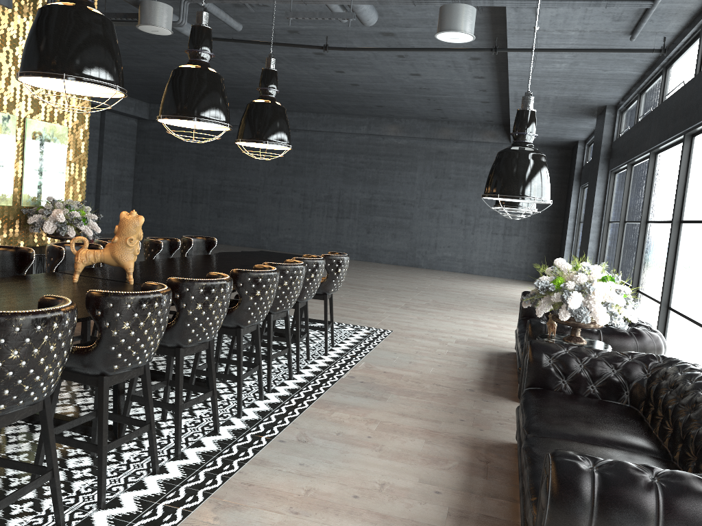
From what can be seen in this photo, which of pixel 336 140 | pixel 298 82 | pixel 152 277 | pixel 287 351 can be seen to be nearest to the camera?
pixel 152 277

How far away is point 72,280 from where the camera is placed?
4.22 metres

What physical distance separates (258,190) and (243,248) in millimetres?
1969

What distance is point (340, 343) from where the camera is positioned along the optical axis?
7160 millimetres

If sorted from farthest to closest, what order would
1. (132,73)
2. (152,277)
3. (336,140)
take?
(336,140), (132,73), (152,277)

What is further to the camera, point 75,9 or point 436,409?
point 436,409

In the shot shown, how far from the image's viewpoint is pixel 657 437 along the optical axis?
3528 mm

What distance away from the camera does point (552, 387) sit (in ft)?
13.9

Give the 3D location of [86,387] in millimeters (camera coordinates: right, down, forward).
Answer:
(-2056, 1019, 4718)

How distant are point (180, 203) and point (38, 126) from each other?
41.4ft

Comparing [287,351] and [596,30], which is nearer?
[287,351]

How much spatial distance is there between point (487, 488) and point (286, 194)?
15996mm

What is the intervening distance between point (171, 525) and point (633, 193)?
7.91 m

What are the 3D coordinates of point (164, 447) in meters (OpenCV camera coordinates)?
(-1.17, 1.20, 3.81)

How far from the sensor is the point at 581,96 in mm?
10181

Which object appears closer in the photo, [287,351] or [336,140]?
[287,351]

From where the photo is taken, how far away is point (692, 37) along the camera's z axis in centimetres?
628

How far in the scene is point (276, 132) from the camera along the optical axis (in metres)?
6.28

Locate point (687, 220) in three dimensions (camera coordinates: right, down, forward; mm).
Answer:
(3241, -353, 5848)

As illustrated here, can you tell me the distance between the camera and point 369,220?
18411 millimetres

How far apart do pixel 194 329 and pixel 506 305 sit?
9.15 meters

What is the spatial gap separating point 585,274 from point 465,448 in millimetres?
1573

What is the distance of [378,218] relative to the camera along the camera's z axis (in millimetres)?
18336
